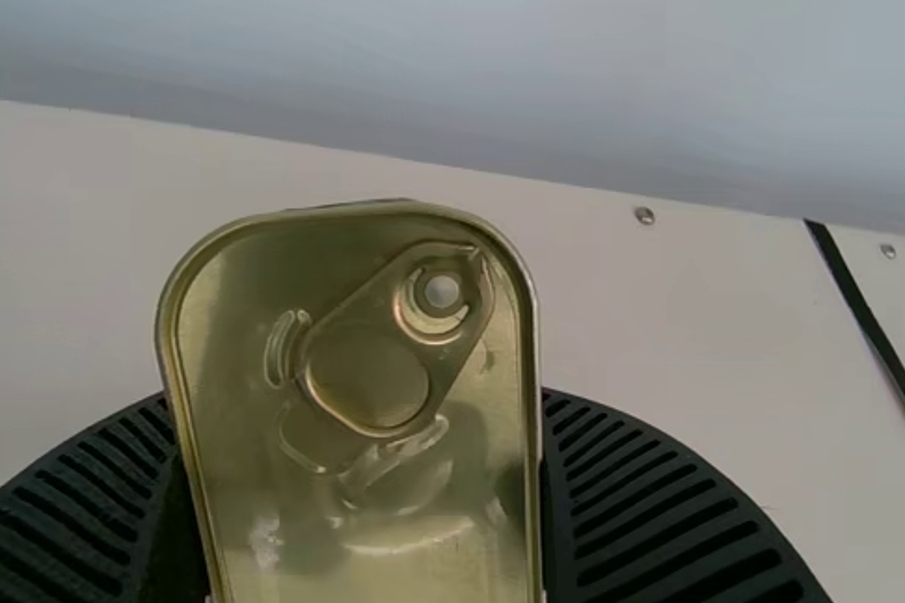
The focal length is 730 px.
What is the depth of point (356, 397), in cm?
10.7
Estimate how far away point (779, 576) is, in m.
0.084
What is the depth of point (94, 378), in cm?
27.6
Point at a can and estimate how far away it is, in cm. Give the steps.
Position in the image: (347, 345)
Edges: (196, 506), (539, 459)
Apparent span = sqrt((539 - 196)**2 + (506 - 459)**2) = 346 px
True span ~ 5.2 cm
Distance = focal length * true span / apparent span = 730 * 5.2 / 346 = 11.0 cm
